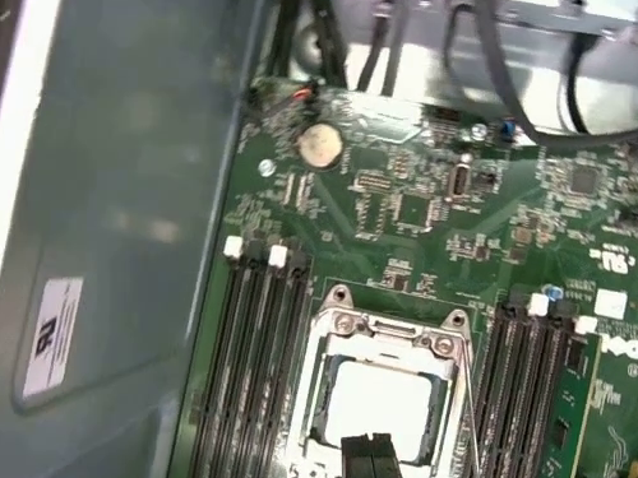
between the surface at x=65, y=273 and the cpu at x=379, y=413 which is further from camera
the cpu at x=379, y=413
Is the surface at x=45, y=393 in front of the surface at x=324, y=338, as seen from the camera? Reply YES or NO.
YES
From the surface at x=324, y=338, how far is the cpu at x=379, y=413?
4.2 cm
Could you tell me how far apart the surface at x=340, y=277 and the surface at x=559, y=173 really are?
11.2 cm
